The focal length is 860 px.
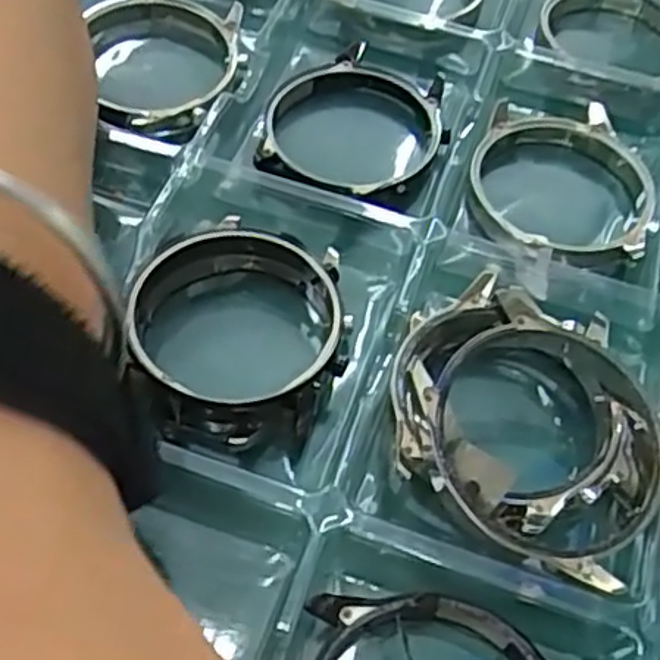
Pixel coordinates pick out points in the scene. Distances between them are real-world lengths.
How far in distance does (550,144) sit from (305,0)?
0.083 meters

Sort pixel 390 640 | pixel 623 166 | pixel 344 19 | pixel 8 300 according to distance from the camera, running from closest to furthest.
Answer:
pixel 8 300 < pixel 390 640 < pixel 623 166 < pixel 344 19

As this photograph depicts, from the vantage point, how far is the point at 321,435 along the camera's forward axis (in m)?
0.194

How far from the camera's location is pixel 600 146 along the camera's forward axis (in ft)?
0.756

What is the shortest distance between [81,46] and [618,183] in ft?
0.481

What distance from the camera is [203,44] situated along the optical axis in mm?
247

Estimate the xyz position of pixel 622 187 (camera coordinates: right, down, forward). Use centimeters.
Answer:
(7.8, -3.8, 23.2)

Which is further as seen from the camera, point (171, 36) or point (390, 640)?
point (171, 36)

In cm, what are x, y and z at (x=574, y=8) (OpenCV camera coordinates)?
(7.6, -10.1, 27.1)

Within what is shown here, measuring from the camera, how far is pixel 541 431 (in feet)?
0.682

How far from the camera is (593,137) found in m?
0.230

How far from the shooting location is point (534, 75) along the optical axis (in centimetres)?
24.3

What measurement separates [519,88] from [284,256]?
0.098m

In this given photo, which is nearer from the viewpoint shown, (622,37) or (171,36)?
(171,36)

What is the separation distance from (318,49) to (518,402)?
0.120 meters

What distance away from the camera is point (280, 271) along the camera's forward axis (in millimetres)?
201

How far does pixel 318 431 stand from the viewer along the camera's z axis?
0.634 feet

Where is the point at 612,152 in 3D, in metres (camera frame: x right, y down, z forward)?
(0.075, -0.047, 0.229)

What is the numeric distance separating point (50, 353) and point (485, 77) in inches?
6.44

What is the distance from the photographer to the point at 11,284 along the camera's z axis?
0.373 ft

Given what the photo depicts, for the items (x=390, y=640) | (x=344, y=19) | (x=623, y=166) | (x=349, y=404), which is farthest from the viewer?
(x=344, y=19)

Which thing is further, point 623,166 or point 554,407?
point 623,166

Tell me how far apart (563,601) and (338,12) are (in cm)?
17.6
